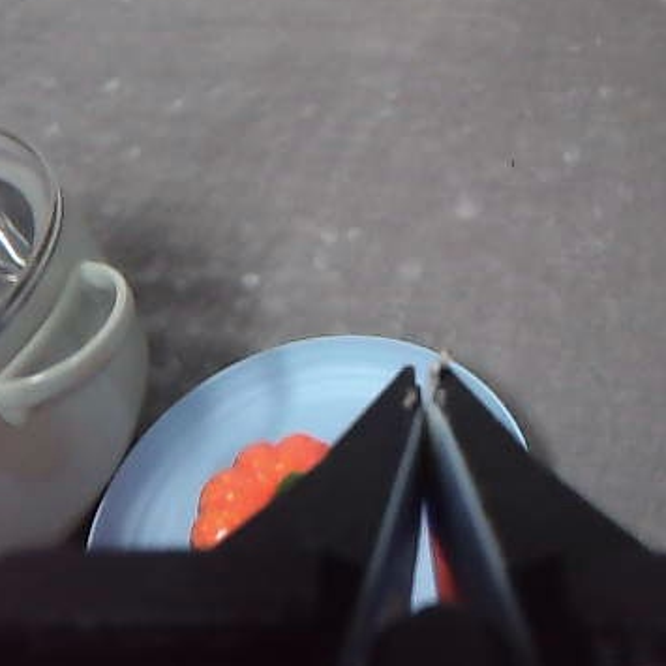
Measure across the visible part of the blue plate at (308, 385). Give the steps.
True size ≈ 16.0 cm
Edges: (89, 540), (373, 338)
Apparent size = √((373 - 89)² + (540 - 338)²) = 349 px
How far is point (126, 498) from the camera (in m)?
0.394
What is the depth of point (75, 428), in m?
0.357
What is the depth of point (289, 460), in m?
0.355
